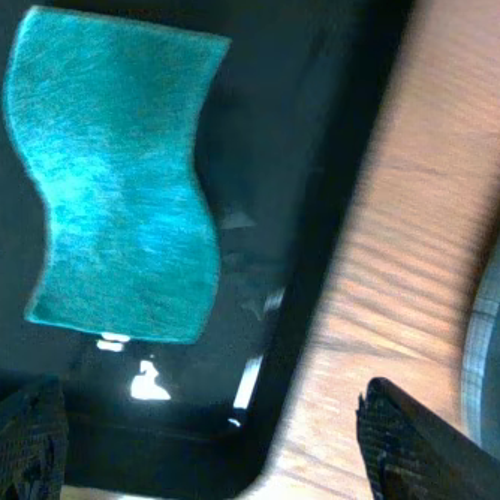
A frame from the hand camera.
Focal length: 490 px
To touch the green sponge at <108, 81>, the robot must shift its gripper 35 mm left, 45 mm up and 100 mm forward.
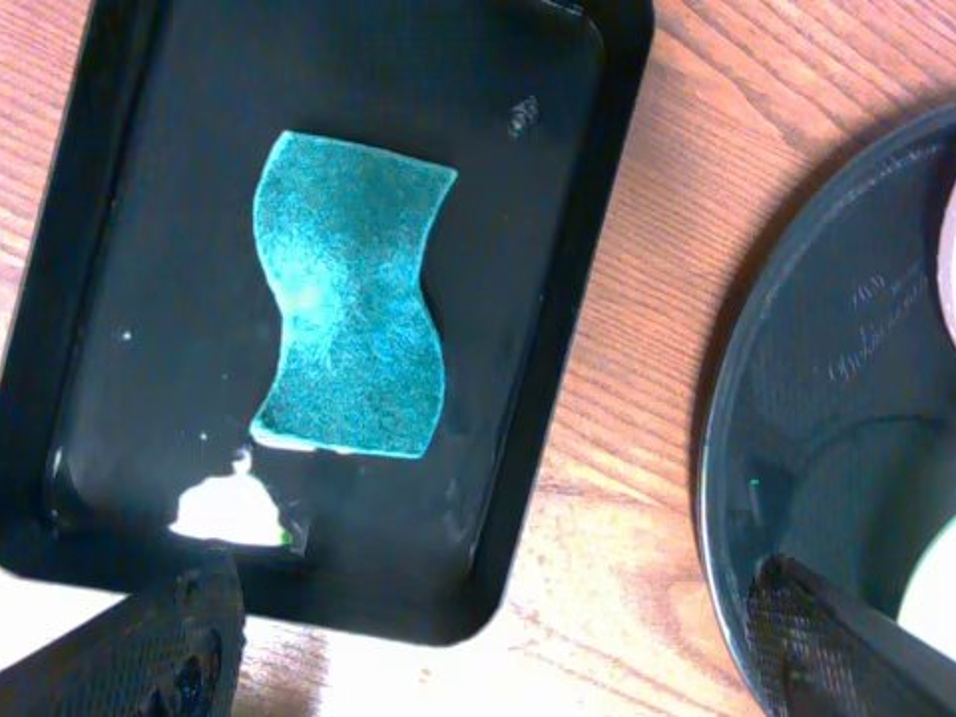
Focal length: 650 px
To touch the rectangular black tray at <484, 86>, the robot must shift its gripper 5 mm left, 56 mm up and 222 mm forward.
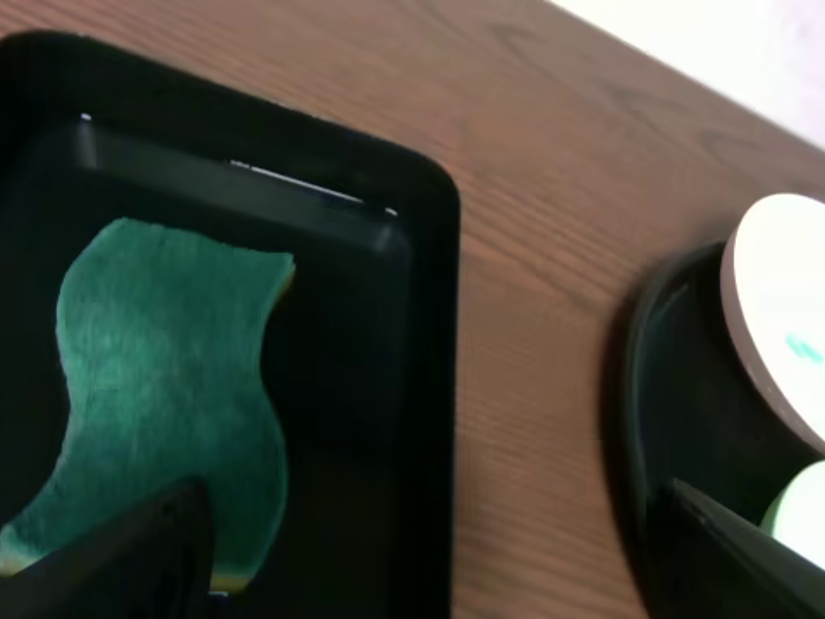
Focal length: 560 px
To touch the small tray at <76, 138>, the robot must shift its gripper 151 mm left, 34 mm up and 174 mm forward.
